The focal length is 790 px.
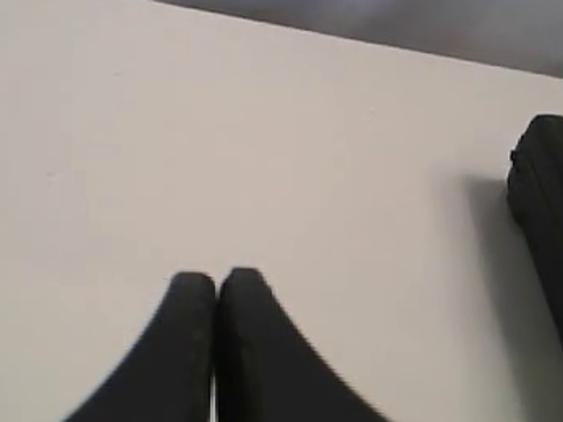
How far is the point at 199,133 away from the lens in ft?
1.681

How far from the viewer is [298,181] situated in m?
0.488

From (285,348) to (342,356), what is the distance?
29.4 cm

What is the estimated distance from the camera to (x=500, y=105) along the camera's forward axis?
2.054 feet

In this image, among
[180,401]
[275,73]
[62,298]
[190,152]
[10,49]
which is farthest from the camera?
[275,73]

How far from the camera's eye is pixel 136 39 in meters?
0.604

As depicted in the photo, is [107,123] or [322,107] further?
[322,107]

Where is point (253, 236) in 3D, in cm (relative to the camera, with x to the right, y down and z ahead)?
(-1.6, 1.4, 43.7)

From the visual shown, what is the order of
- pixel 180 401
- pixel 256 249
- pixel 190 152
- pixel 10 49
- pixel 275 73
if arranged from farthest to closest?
pixel 275 73
pixel 10 49
pixel 190 152
pixel 256 249
pixel 180 401

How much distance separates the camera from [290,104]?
0.567m

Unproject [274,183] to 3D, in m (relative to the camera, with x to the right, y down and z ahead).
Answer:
(-0.004, -0.017, 0.483)

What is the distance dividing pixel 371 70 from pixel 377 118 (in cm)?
7.7

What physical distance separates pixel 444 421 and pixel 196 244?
0.148 m

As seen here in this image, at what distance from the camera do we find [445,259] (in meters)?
0.456

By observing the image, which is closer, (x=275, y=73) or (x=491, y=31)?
(x=275, y=73)

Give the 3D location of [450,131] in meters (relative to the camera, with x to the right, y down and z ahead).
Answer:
(0.120, -0.057, 0.578)

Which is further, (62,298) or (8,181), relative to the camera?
(8,181)

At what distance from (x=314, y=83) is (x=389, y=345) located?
262 millimetres

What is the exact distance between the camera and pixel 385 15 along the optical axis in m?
0.802

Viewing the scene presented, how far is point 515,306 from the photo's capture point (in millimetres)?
435

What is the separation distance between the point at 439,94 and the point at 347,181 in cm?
16.4

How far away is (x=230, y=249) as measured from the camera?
425 millimetres

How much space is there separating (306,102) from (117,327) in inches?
10.36
